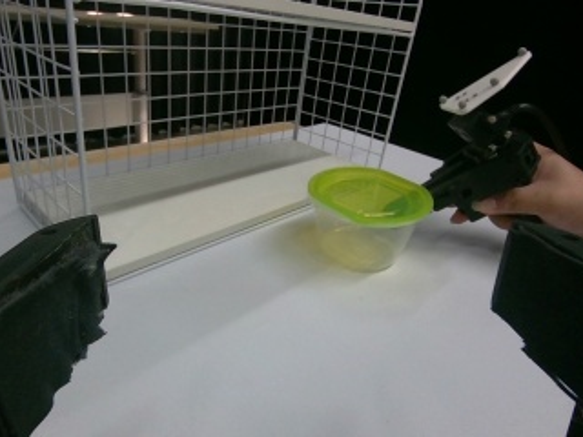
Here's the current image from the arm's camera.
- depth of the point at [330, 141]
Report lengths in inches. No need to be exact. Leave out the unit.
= 28
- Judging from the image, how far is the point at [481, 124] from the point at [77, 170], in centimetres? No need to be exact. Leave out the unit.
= 40
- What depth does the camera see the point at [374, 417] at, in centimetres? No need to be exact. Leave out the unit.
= 22
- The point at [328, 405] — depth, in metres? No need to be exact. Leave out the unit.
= 0.23
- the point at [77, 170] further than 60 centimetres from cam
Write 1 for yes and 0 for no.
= 0
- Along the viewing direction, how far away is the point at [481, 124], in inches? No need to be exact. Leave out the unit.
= 14
